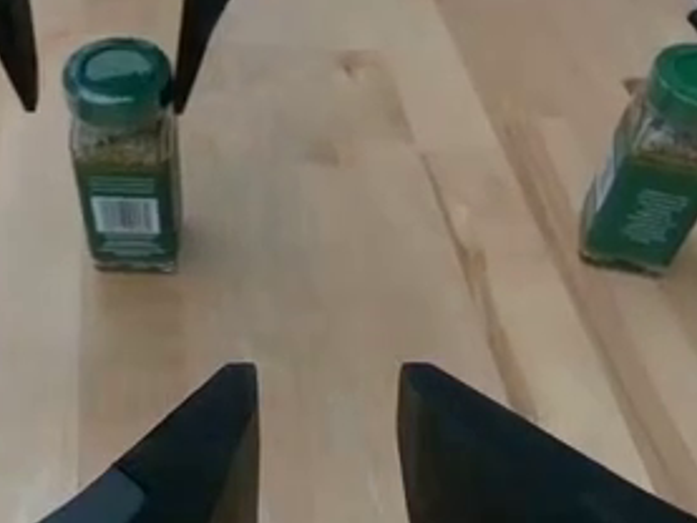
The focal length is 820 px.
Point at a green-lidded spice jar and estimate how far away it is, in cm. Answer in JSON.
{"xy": [119, 71], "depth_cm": 33.1}
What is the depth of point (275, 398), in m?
0.357
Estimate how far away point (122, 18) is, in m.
0.538
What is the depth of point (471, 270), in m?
0.406
